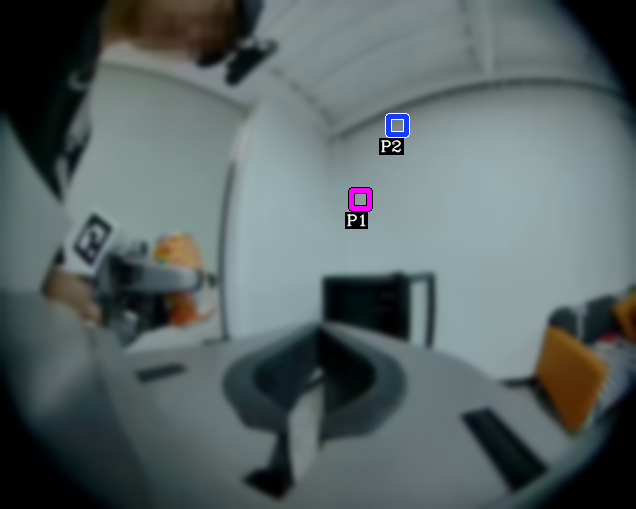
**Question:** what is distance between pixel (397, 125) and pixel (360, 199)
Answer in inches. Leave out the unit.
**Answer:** 37.7

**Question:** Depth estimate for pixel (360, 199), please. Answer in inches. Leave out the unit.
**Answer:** 57.9

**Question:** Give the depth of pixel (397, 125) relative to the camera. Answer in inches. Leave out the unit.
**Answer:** 46.9

